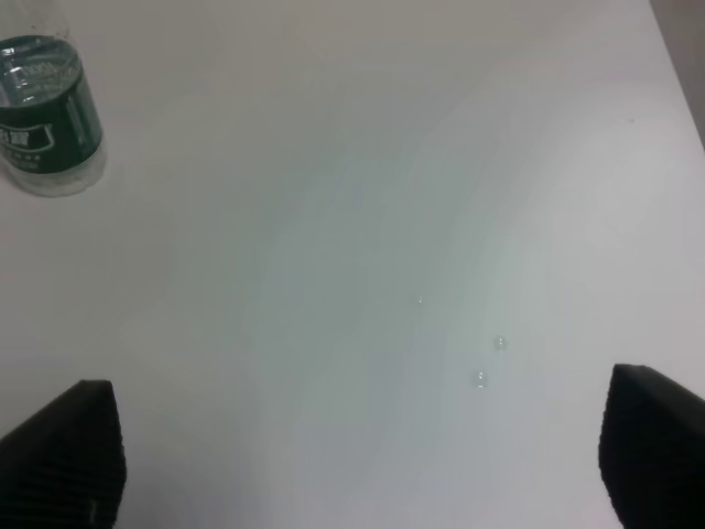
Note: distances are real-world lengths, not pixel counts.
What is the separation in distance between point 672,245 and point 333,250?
8.67 inches

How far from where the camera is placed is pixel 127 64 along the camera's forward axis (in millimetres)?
505

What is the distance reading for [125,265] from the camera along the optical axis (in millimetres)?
396

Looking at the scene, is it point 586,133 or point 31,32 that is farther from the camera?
point 586,133

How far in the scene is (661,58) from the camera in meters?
0.56

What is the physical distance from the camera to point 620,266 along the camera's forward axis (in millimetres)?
425

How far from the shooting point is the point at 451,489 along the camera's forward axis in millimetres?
330

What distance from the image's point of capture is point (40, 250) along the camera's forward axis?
398 millimetres

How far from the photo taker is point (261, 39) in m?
0.54

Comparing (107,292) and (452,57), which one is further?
(452,57)

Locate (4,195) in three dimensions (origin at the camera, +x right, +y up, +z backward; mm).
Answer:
(-217, 43, -421)

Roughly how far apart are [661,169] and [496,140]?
118 mm

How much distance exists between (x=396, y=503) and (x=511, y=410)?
0.08 meters

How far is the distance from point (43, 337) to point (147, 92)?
8.17 inches

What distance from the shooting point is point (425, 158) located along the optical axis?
1.544 ft

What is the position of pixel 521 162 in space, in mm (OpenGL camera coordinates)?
(118, 72, -475)

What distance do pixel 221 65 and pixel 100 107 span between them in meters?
0.10

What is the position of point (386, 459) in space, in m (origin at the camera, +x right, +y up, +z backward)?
(0.016, -0.097, -0.337)

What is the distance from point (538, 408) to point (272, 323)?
152mm

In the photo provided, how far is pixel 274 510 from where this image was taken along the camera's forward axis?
0.32 meters
